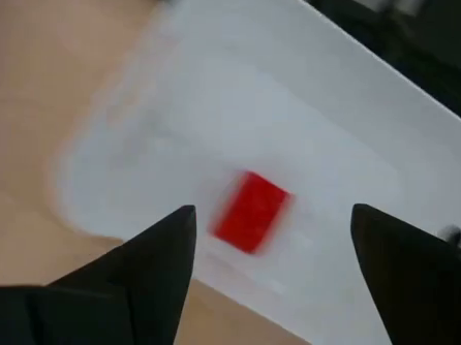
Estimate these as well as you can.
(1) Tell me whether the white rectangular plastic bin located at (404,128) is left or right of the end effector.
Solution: right
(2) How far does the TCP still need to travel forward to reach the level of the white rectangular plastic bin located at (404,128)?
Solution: 14.0 centimetres
